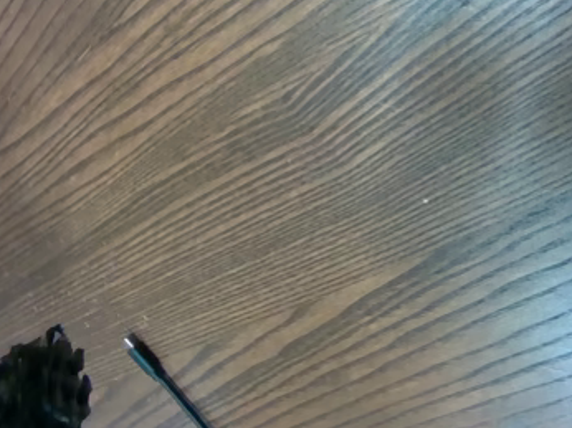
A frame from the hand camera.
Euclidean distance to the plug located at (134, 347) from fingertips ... 0.276 meters
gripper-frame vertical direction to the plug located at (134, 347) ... down
